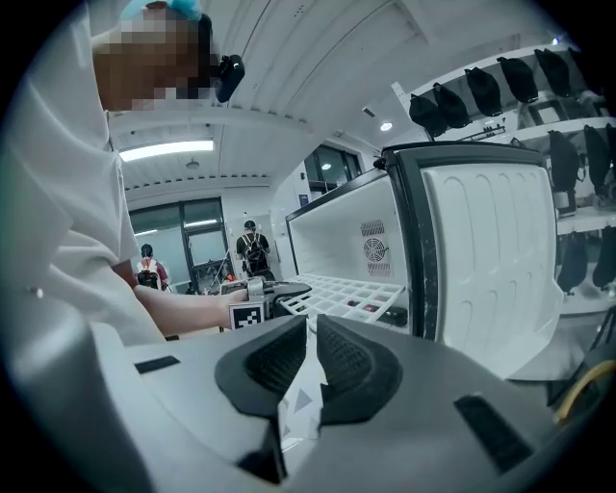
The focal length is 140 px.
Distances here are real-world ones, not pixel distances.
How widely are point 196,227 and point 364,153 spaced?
250.50 inches

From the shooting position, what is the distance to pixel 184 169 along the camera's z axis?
201.4 centimetres

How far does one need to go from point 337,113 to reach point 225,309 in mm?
2255

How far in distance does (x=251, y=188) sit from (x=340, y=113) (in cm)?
249.7

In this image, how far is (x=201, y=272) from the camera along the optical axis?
268.9 cm

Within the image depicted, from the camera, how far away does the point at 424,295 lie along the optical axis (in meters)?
0.148

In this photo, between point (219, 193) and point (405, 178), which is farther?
point (219, 193)

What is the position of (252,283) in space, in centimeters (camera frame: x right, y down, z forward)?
(-10.8, 7.1, 25.9)

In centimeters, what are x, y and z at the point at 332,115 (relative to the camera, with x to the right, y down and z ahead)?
(29.7, -172.1, 151.7)

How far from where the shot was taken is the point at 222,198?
284.7 centimetres

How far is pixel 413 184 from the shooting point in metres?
0.142

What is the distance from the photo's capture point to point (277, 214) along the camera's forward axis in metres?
3.117

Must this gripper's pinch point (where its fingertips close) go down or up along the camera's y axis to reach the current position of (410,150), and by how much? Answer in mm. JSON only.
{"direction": "up", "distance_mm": 169}

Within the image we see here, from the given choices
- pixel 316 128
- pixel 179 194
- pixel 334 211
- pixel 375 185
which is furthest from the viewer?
pixel 179 194

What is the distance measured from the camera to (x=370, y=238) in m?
0.473

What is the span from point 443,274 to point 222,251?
3.574m

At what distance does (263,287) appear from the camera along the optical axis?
0.267 m

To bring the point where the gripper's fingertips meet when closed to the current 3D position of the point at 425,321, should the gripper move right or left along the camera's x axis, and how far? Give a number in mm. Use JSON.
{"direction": "right", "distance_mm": 159}

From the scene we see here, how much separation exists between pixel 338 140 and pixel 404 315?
5.597 metres

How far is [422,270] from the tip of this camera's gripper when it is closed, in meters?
0.150

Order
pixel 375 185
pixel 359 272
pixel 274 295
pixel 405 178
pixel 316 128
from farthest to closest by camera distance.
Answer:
pixel 316 128 → pixel 359 272 → pixel 274 295 → pixel 375 185 → pixel 405 178

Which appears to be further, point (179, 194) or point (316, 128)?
point (179, 194)

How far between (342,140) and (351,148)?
0.612 metres

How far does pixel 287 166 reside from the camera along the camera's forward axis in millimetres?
2739

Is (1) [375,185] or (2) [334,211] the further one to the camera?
(2) [334,211]

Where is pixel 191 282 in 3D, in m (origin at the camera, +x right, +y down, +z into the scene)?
(-2.516, 0.777, 2.529)

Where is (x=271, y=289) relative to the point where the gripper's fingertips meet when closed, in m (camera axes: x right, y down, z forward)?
(-0.070, 0.035, 0.175)
